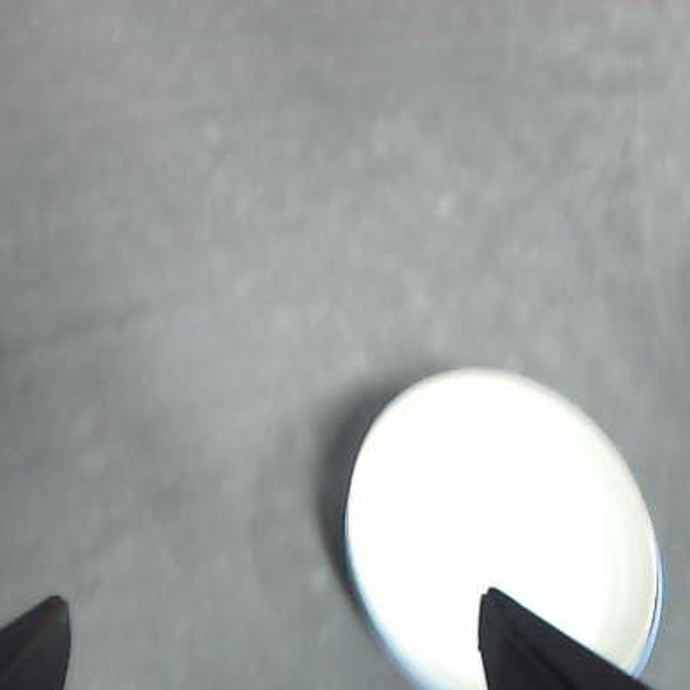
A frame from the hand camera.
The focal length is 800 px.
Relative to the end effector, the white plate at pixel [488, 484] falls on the right.
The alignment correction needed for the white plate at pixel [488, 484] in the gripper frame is 13.2 cm to the right and 14.2 cm down.
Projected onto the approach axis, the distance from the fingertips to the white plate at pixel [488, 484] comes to 35.4 cm.
